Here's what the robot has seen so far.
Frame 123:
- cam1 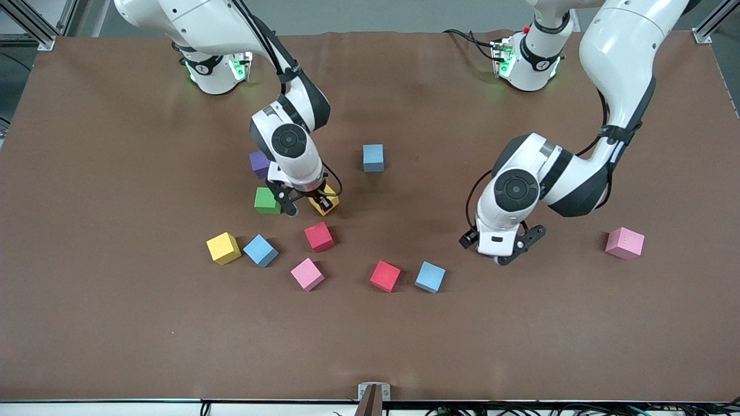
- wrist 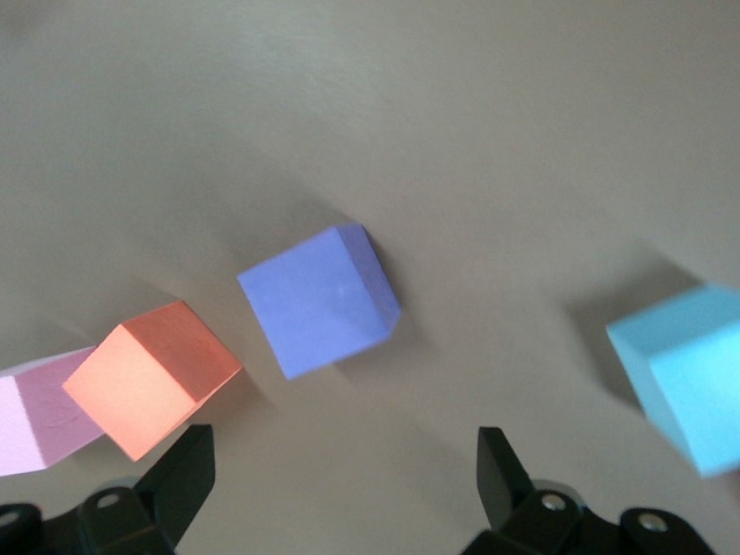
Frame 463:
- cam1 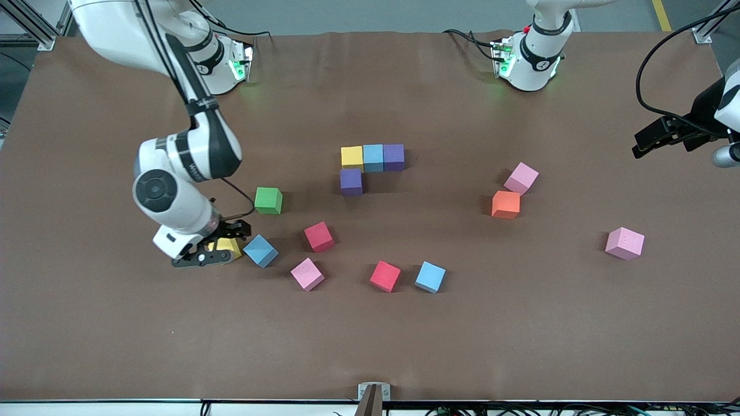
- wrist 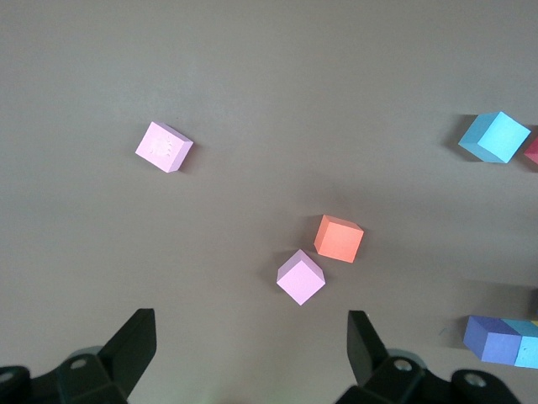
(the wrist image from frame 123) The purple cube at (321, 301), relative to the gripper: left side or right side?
left
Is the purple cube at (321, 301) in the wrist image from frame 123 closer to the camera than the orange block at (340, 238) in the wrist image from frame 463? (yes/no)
yes
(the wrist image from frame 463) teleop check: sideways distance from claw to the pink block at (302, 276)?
6.2 cm to the right
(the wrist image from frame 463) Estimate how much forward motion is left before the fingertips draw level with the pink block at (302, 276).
39.1 cm
